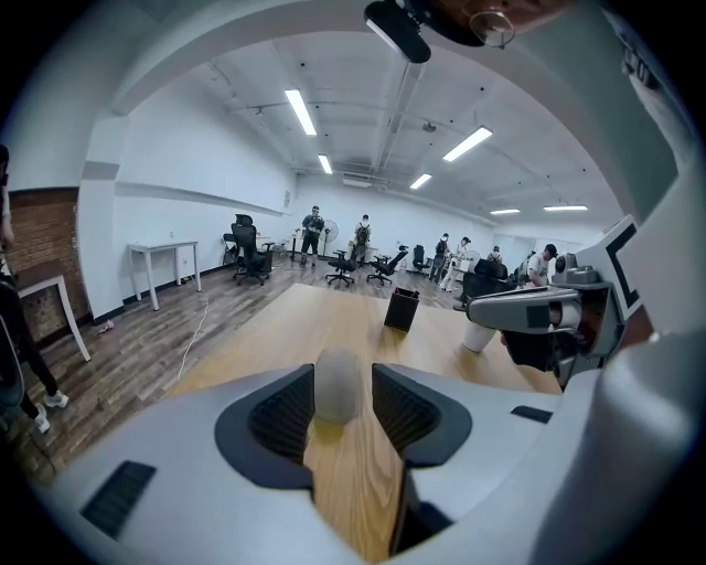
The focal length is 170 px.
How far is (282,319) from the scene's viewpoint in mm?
477

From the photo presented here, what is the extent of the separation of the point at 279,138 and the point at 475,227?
7.45m

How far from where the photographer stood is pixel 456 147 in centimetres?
209.8

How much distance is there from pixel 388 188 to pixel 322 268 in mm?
3649

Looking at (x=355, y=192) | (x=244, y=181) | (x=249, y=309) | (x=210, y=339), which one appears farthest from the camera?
(x=355, y=192)

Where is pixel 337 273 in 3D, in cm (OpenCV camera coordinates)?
(-36.3, -21.3, 429.4)

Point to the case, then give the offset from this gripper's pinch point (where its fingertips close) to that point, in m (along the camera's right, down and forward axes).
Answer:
(338, 381), offset (-0.029, 0.109, 0.135)

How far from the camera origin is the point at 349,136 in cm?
326.9

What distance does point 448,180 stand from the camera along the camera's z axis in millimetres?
4653

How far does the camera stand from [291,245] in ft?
18.62

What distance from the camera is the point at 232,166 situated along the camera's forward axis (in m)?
2.44

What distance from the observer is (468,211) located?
5303 mm

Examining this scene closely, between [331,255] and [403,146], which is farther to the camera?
[331,255]

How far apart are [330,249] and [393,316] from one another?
5730 millimetres

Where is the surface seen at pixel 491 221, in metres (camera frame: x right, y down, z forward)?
(5.657, -2.423, 5.314)

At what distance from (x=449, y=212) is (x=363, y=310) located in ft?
22.55

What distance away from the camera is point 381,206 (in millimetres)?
5683

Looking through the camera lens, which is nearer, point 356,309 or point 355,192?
point 356,309
